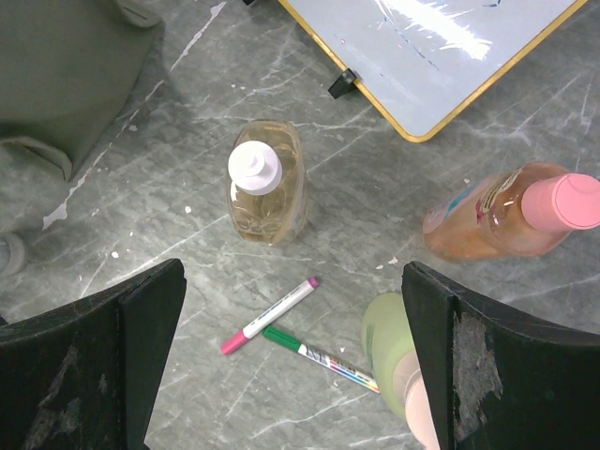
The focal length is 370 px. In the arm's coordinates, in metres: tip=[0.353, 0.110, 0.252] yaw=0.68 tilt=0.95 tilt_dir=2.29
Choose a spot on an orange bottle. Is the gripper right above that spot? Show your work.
Orange bottle: pixel (519, 213)
Going straight down, the gripper lands at: (316, 254)
Offset right in the image ~ 0.125 m
Offset up in the image ~ 0.027 m
Image right, in the arm's axes = (cos(yaw), sin(yaw)) = (cos(0.68), sin(0.68)) = (0.778, 0.629)
Image up, in the arm's axes = (-sin(yaw), cos(yaw)) = (-0.629, 0.778)
Move = offset right * image right + offset up * image up = 0.125 * (0.778, 0.629) + 0.027 * (-0.629, 0.778) = (0.080, 0.100) m
New position = tip + move = (0.353, 0.110) + (0.080, 0.100) = (0.433, 0.210) m
Length of the move = sqrt(0.080**2 + 0.100**2) = 0.128 m
Lined up (within 0.02 m)? 0.128 >= 0.02, so no
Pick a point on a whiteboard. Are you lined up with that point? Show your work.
Whiteboard: pixel (424, 56)
Going straight down, the gripper lands at: (316, 254)
Offset right in the image ~ 0.101 m
Offset up in the image ~ 0.185 m
Image right, in the arm's axes = (cos(yaw), sin(yaw)) = (cos(0.68), sin(0.68)) = (0.778, 0.629)
Image up, in the arm's axes = (-sin(yaw), cos(yaw)) = (-0.629, 0.778)
Move = offset right * image right + offset up * image up = 0.101 * (0.778, 0.629) + 0.185 * (-0.629, 0.778) = (-0.038, 0.207) m
New position = tip + move = (0.353, 0.110) + (-0.038, 0.207) = (0.315, 0.317) m
Length of the move = sqrt((-0.038)**2 + 0.207**2) = 0.210 m
Lined up (within 0.02 m)? 0.210 >= 0.02, so no
